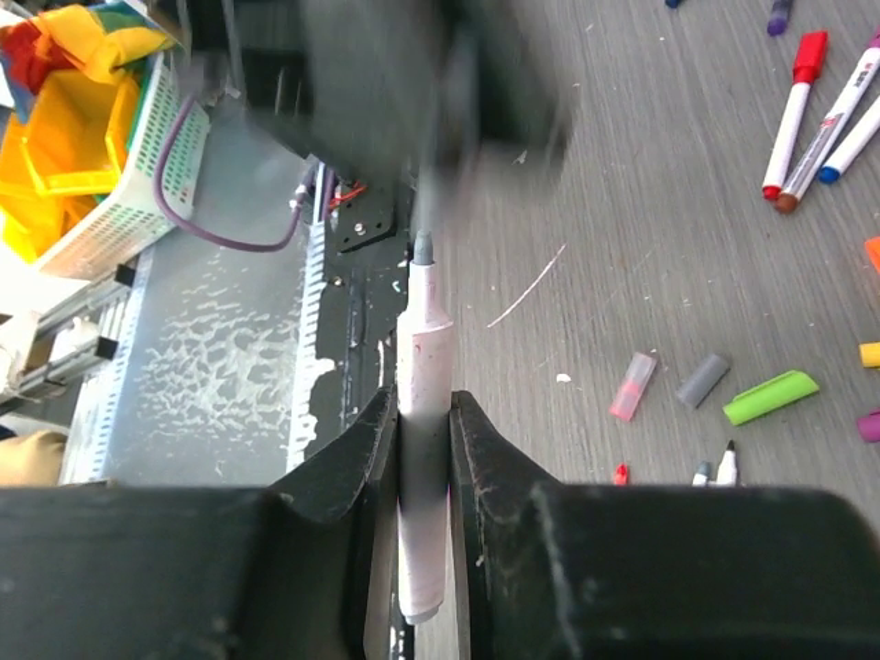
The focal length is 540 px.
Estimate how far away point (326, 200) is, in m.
0.562
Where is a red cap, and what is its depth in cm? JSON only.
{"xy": [814, 41], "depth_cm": 31.0}
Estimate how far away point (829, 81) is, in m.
0.309
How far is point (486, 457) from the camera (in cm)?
9.4
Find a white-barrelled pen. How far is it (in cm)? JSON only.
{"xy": [426, 329], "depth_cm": 11.9}
